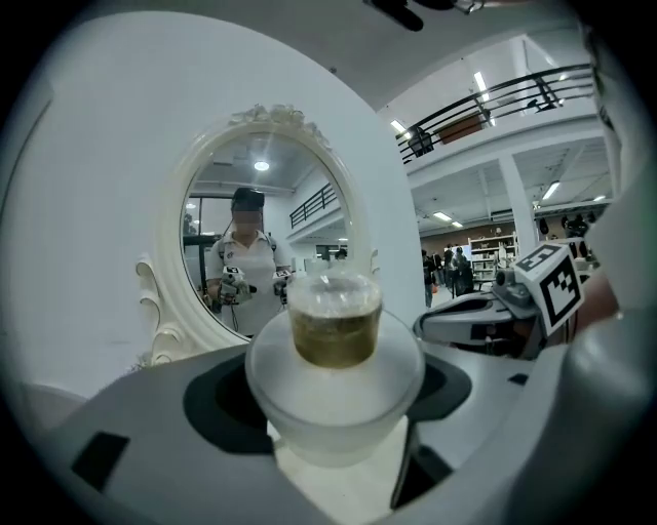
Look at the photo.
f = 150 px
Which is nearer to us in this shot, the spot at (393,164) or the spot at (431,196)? The spot at (393,164)
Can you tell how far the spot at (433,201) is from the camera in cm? About 323.0 centimeters
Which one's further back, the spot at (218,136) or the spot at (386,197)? The spot at (386,197)
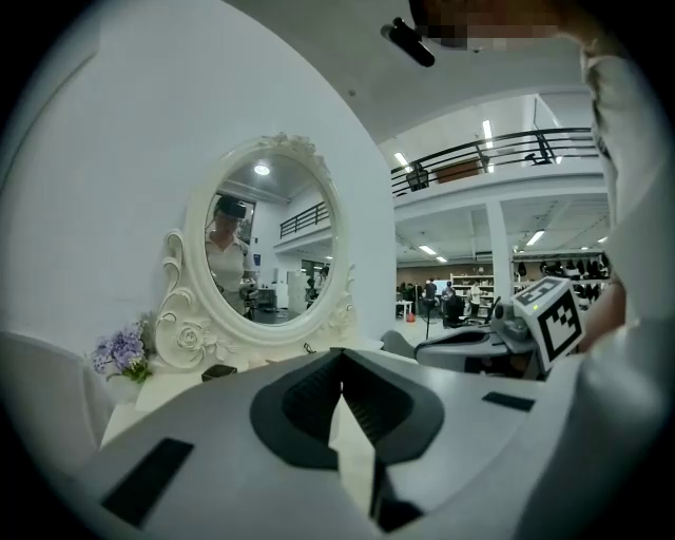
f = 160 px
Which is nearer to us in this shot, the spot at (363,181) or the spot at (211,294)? The spot at (211,294)
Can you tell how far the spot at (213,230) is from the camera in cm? About 34.2 centimeters
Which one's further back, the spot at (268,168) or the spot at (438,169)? The spot at (438,169)
